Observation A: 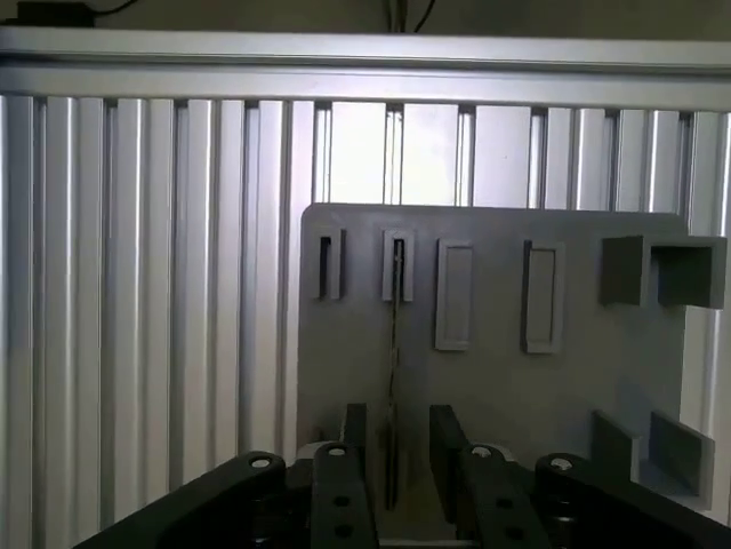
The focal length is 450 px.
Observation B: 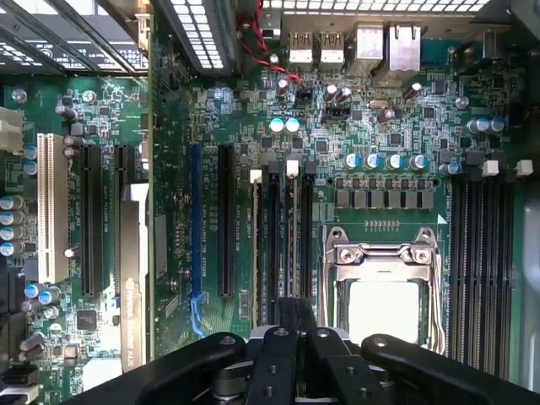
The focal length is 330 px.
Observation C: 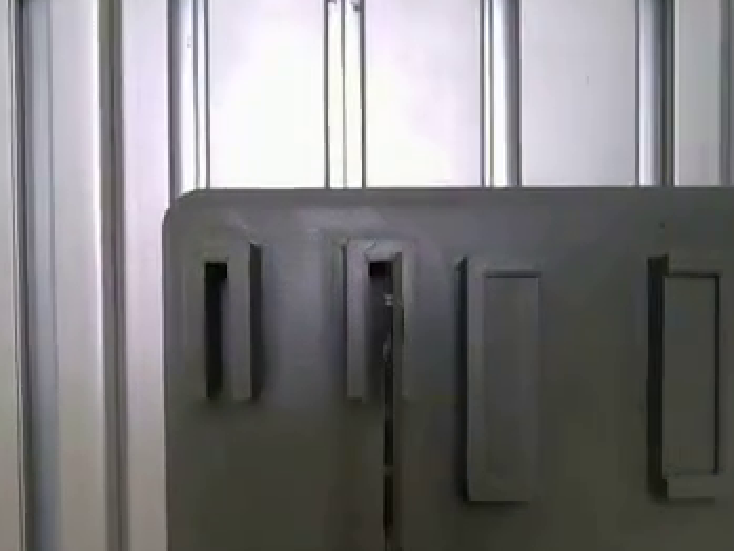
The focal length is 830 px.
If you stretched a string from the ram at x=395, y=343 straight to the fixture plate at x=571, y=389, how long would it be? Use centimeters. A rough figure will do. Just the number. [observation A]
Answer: 10
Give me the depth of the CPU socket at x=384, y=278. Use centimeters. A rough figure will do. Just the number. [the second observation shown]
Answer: 20
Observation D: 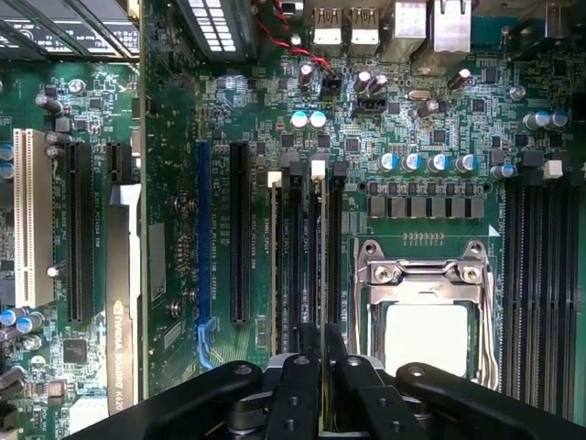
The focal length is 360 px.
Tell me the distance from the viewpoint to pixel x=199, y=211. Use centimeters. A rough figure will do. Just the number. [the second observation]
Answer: 20
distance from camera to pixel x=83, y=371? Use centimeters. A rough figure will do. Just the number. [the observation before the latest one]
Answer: 21
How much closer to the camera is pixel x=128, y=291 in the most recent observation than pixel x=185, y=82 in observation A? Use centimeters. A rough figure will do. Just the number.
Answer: 13
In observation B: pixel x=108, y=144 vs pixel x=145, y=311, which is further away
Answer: pixel x=108, y=144
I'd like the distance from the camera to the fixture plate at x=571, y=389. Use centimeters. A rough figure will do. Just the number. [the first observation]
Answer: 24
